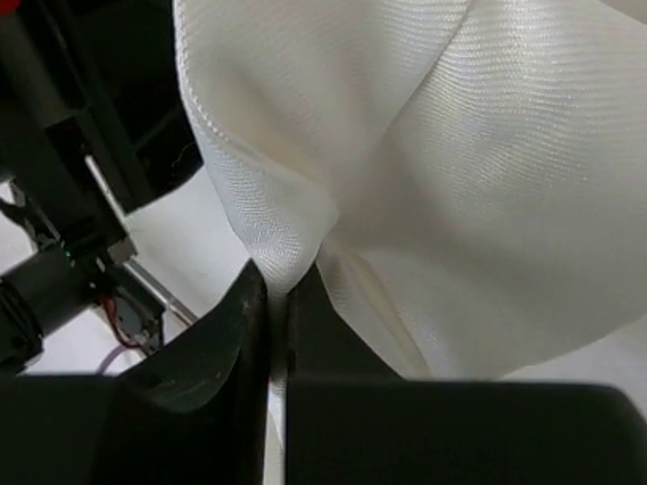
(1) The point at x=623, y=293 nearer to the lens than the point at x=16, y=484? Write 1 for yes and 0 for no.
Solution: 0
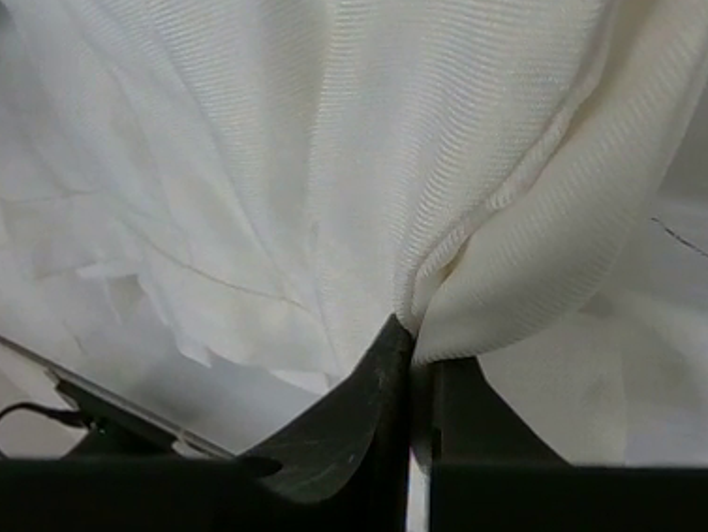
(2) The point at x=201, y=399 nearer to the lens than the point at x=192, y=121? Write 1 for yes and 0 for no.
Solution: 0
